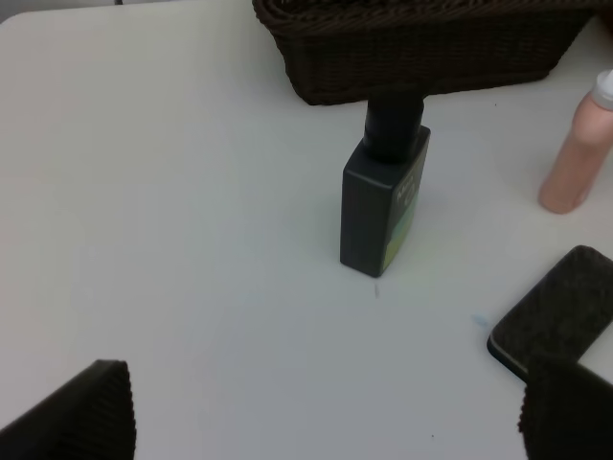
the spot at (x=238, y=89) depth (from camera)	552 mm
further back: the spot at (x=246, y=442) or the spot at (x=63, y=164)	the spot at (x=63, y=164)
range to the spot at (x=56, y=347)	399 mm
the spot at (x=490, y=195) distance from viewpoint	473 mm
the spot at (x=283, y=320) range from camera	408 mm
